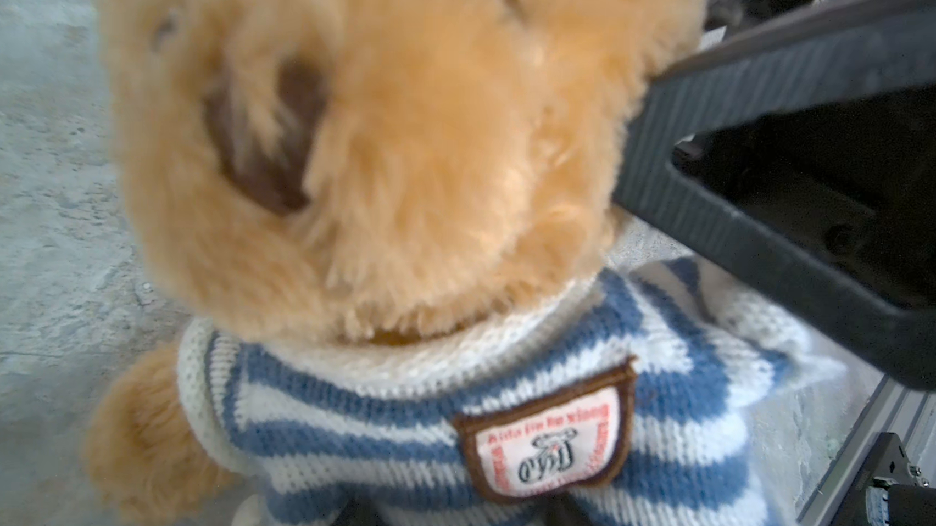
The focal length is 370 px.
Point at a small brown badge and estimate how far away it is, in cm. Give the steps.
Location: (551, 445)
Endpoints: (468, 470), (631, 417)
Span in pixels = √((631 − 468)² + (470 − 417)²) = 171 px
Physical span ≈ 3.3 cm
Distance from the camera = focal length × physical span ÷ span in pixels = 370 × 3.3 ÷ 171 = 7.1 cm
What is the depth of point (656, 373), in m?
0.072
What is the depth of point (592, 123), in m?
0.061
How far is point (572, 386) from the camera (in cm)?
7.0
